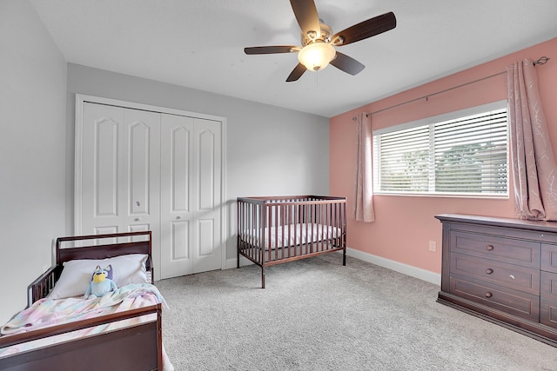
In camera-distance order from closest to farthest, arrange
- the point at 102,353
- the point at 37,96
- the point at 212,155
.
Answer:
the point at 102,353 → the point at 37,96 → the point at 212,155

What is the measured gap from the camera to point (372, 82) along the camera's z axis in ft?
9.28

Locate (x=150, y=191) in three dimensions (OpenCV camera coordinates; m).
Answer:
(-1.49, 0.07, 2.79)

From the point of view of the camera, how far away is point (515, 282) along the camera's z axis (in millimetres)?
1889

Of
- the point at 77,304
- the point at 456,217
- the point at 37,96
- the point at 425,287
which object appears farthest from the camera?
the point at 425,287

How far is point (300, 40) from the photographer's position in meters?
2.01

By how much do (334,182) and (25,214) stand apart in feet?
12.2

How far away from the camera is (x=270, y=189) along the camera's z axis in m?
3.65

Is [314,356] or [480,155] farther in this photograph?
[480,155]

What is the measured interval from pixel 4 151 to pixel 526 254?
139 inches

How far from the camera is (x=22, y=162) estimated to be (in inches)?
59.0

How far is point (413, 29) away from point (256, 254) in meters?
2.66

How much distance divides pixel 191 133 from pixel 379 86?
7.94 ft

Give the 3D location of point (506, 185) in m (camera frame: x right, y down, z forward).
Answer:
(2.16, 0.00, 2.26)

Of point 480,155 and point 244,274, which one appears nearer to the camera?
point 480,155

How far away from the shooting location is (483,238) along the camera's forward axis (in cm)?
207

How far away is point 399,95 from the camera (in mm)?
3121

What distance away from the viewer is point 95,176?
2.50 meters

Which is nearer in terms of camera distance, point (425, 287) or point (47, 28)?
point (47, 28)

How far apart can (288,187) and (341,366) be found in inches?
103

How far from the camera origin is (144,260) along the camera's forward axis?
6.53 feet

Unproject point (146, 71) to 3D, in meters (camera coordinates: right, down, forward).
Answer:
(-1.43, -1.24, 2.59)

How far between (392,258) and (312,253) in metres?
1.12
